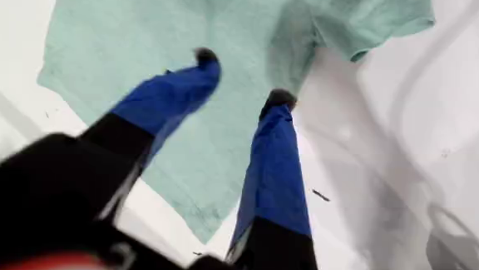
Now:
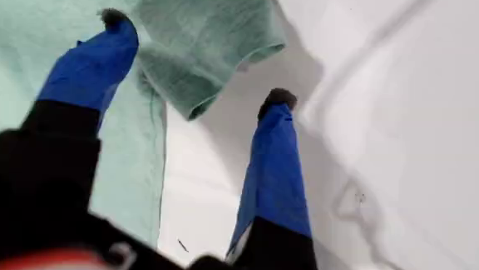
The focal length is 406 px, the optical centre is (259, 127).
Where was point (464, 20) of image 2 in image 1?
out of view
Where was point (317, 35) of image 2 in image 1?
out of view
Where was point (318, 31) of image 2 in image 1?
out of view
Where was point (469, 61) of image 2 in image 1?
out of view
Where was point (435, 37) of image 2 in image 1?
out of view
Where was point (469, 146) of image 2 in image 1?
out of view
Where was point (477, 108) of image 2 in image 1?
out of view
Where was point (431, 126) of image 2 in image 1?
out of view
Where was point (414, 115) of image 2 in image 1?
out of view
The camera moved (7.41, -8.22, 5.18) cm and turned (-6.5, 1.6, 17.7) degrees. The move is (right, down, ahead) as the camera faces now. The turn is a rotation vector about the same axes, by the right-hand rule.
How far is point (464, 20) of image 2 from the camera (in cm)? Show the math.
In image 1: out of view, so can't triangulate
Estimated depth ≈ 16.3 cm
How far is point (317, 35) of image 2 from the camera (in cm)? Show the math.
In image 1: out of view, so can't triangulate
Estimated depth ≈ 18.4 cm
